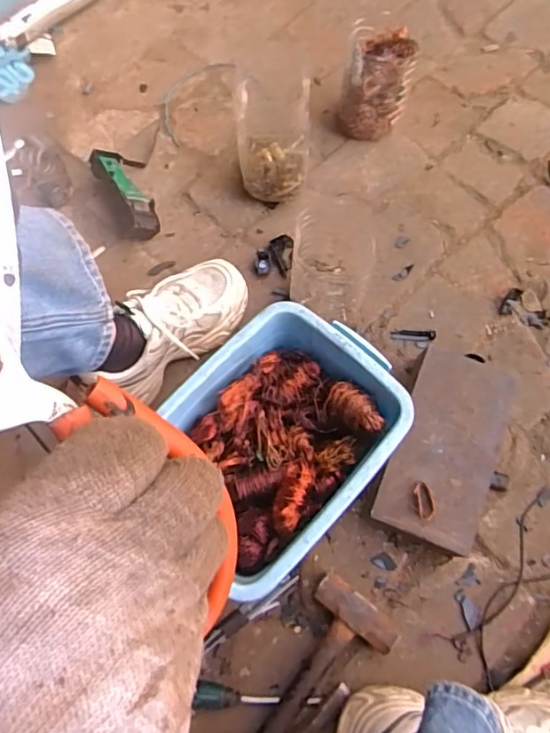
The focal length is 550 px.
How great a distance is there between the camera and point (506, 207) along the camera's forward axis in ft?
2.583

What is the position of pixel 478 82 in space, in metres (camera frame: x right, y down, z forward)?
(0.320, -0.447, 0.861)

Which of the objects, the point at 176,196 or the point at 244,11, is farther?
the point at 244,11

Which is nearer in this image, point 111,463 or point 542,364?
point 111,463

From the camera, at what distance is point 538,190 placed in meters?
0.792

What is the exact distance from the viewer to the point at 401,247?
2.511 ft

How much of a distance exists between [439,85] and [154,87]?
45.2 cm

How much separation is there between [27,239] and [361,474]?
0.365 m

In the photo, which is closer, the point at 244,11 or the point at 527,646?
the point at 527,646

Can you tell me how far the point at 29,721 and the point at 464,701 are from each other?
36.4 cm

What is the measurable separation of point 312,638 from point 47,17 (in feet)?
3.252

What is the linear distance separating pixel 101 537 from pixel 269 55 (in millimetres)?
924

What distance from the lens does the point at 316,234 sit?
779 mm

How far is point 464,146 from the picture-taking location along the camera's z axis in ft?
2.712

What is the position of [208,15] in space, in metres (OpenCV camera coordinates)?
(-0.111, -0.590, 0.922)

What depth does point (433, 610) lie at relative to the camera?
0.615m

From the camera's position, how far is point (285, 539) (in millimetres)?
526

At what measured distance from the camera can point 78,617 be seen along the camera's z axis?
5.42 inches

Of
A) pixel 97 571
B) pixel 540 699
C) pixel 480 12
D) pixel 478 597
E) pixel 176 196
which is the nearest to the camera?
pixel 97 571

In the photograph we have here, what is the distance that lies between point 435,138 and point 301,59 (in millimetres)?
256

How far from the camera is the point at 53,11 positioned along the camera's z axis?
2.889 ft

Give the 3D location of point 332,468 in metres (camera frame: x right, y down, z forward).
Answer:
(0.058, 0.104, 0.555)

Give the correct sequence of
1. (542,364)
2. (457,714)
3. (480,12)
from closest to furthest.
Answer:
(457,714)
(542,364)
(480,12)
